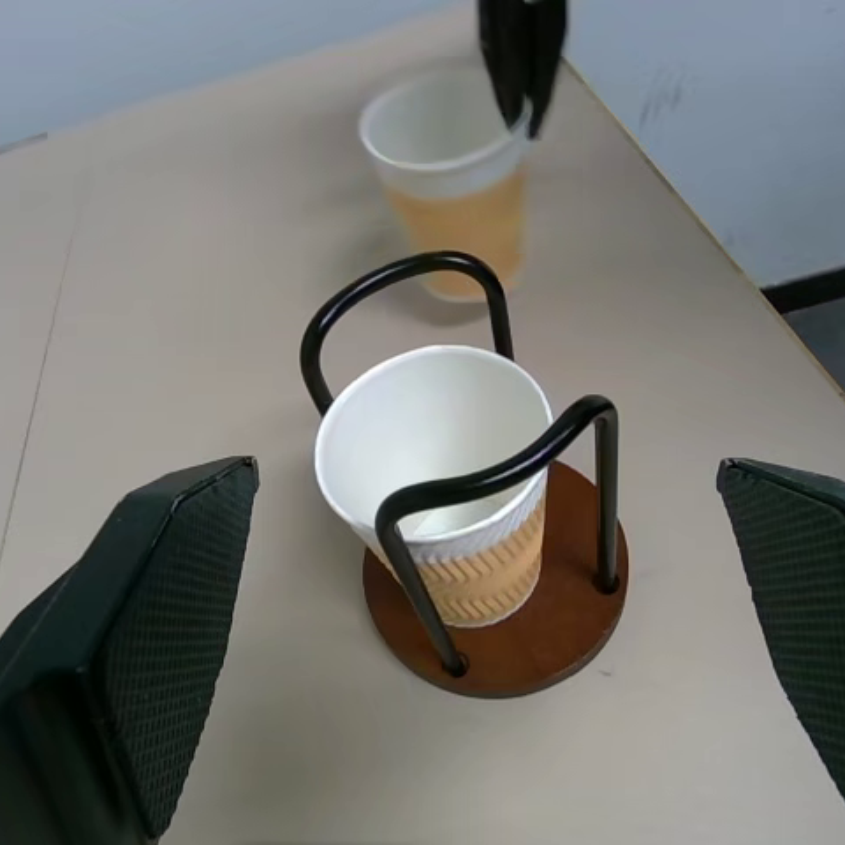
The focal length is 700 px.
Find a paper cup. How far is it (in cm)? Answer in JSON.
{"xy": [446, 203], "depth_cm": 31.4}
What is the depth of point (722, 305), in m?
0.346
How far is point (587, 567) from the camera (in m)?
0.267
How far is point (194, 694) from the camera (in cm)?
7.8
